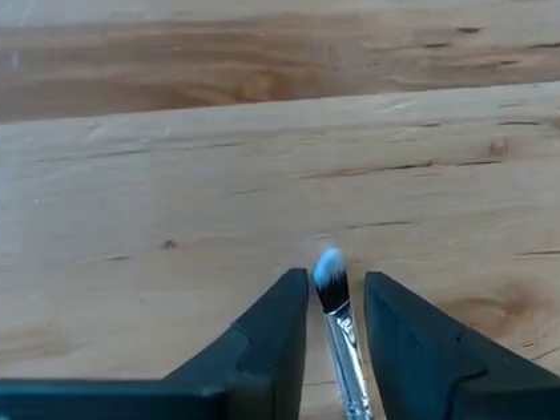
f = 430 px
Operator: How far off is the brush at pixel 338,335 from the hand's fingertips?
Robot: 0.4 in.
